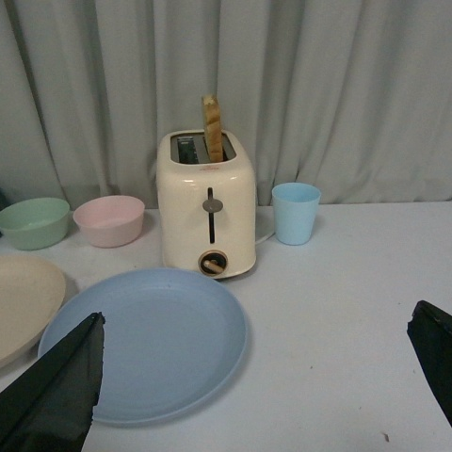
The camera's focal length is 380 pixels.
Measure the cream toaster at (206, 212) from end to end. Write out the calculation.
Physical span ≈ 18.9 cm
Opposite edges: (206, 145), (206, 274)
Span in pixels = 274 - 145 = 129 px
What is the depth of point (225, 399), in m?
0.373
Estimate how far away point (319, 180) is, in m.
0.694
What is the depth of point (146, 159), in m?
0.650
